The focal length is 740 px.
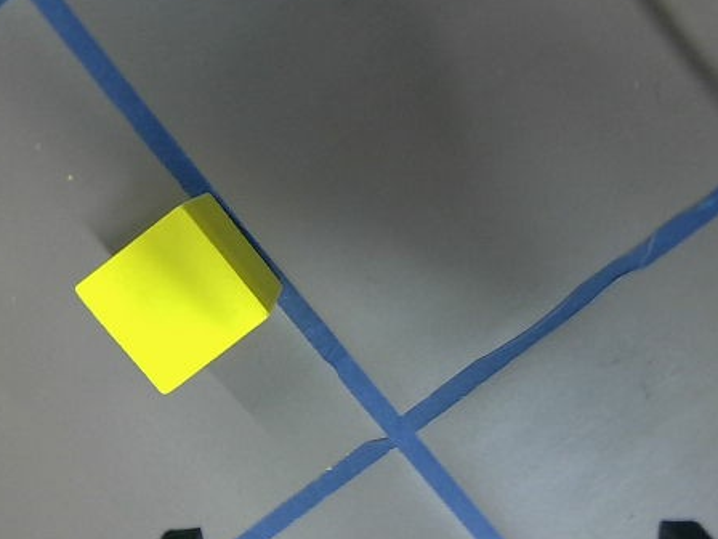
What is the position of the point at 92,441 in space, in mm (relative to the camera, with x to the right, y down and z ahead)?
(-115, 75, 322)

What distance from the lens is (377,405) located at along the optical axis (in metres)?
0.321

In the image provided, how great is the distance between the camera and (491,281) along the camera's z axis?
312mm

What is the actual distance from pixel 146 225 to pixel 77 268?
0.034 meters

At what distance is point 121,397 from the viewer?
319mm

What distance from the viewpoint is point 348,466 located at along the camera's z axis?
0.326 metres

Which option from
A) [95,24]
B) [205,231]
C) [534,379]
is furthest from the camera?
[534,379]

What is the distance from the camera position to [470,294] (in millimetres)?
313

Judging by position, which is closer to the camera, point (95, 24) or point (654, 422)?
point (95, 24)

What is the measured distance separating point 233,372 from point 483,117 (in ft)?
0.489

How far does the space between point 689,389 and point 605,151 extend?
4.37 inches

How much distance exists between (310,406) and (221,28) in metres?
0.160

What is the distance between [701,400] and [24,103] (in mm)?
309

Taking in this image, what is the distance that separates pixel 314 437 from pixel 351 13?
0.177 meters

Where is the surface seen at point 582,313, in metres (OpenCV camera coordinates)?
(0.095, 0.019, 0.316)

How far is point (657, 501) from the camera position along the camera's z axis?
1.086ft

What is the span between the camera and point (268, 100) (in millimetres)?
298

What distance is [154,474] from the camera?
0.325 meters

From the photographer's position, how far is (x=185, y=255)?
0.256 m

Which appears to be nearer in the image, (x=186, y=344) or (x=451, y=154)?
(x=186, y=344)

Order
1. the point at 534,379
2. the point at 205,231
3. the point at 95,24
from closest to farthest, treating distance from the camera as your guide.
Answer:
the point at 205,231
the point at 95,24
the point at 534,379

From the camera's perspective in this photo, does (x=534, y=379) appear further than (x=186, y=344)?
Yes

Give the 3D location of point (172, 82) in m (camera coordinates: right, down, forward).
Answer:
(-0.074, -0.074, 0.296)
